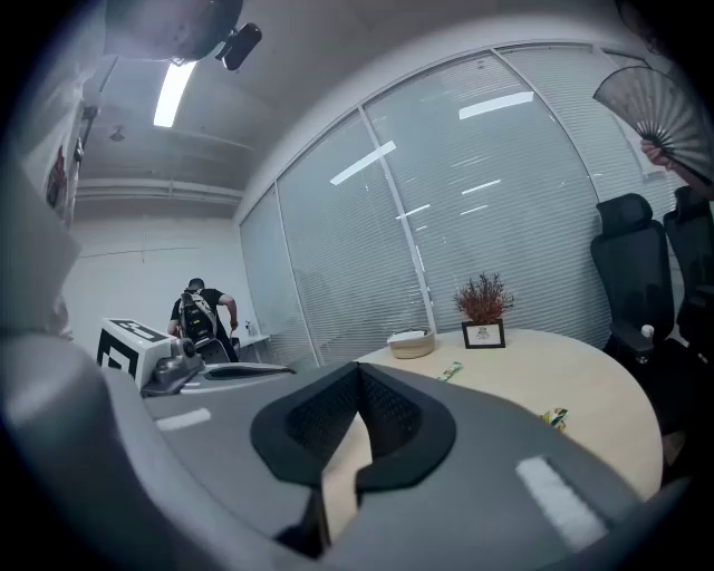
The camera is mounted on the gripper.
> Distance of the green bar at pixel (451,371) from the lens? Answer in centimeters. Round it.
About 46 cm from the camera.
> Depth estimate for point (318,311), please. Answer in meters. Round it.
Somewhere near 1.38 m.
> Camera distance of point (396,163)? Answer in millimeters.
Estimated at 891 mm.
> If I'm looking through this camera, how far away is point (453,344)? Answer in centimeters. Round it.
Roughly 66 cm from the viewpoint.
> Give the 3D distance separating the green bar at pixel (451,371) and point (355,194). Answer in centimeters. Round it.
112 cm or so.
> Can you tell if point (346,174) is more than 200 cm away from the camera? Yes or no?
No
